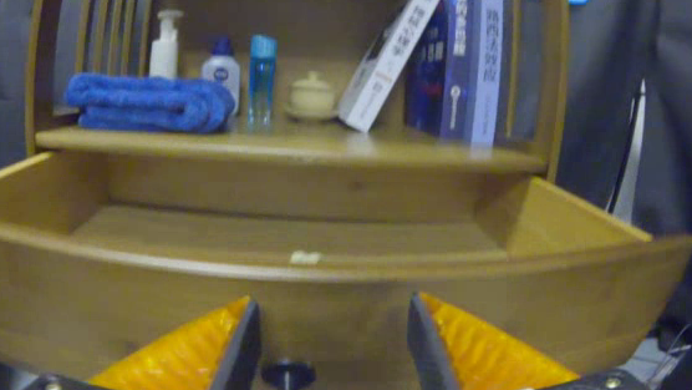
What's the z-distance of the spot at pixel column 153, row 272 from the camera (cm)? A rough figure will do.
About 14 cm
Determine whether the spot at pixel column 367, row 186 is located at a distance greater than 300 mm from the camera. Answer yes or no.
Yes
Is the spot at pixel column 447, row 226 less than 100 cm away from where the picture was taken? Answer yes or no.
Yes
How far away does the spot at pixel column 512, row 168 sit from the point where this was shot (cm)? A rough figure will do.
About 40 cm
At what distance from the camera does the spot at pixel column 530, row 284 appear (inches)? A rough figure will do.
About 6 in
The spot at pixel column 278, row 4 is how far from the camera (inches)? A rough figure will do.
About 24 in
